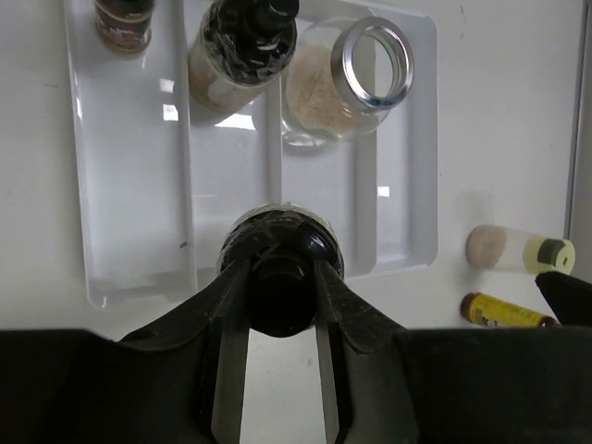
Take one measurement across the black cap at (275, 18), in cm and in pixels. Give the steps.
Actual span ~ 2.7 cm
Endpoints: (247, 18), (293, 18)
Apparent span = 293 - 247 = 46 px
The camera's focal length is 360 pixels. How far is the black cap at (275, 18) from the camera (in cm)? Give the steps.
Depth = focal length * actual span / apparent span = 360 * 2.7 / 46 = 21.1 cm
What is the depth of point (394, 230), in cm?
42.9
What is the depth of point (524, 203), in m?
0.54
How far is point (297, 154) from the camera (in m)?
0.36
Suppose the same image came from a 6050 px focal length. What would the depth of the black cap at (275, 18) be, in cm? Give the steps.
Depth = focal length * actual span / apparent span = 6050 * 2.7 / 46 = 355.1 cm
